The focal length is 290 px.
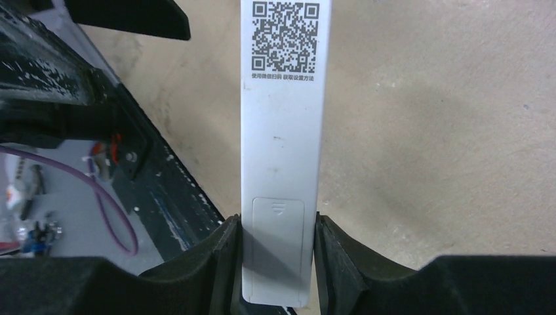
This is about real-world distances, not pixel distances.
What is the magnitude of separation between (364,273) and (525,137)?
6.08 inches

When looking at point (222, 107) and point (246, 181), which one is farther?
point (222, 107)

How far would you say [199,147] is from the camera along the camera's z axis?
1.041ft

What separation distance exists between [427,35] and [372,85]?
46 millimetres

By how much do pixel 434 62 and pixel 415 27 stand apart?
28 millimetres

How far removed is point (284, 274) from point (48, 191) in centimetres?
65.1

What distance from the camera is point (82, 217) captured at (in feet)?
1.594

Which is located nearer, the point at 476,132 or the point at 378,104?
the point at 476,132

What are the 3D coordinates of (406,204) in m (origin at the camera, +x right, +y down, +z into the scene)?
(0.084, 0.029, 0.195)

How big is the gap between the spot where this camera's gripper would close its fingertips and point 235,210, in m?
0.150

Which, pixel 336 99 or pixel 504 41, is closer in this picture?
pixel 504 41

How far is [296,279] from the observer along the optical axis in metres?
0.134

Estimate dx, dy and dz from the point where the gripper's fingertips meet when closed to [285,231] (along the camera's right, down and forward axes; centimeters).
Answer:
(0.3, 0.5, -1.9)

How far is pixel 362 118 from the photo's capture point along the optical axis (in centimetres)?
21.0

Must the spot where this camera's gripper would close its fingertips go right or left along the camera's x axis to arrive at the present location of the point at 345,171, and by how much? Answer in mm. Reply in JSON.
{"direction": "right", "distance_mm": 50}

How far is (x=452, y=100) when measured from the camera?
177mm

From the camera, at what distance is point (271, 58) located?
109 mm

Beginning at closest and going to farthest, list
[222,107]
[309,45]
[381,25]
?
[309,45], [381,25], [222,107]

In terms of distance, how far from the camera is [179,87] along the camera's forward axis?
1.100 feet

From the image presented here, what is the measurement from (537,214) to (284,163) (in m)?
0.147

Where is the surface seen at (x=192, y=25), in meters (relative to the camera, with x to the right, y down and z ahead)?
(-0.103, -0.153, 0.319)

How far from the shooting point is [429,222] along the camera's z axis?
0.611ft

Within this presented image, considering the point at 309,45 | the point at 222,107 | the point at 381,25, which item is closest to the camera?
the point at 309,45

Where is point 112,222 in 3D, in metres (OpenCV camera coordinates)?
(-0.259, 0.092, 0.427)

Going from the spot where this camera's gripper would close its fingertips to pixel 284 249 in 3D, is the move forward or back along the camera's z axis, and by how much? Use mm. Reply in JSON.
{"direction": "back", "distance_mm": 18}

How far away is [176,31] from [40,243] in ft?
2.156

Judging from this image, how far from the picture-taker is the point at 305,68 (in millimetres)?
109
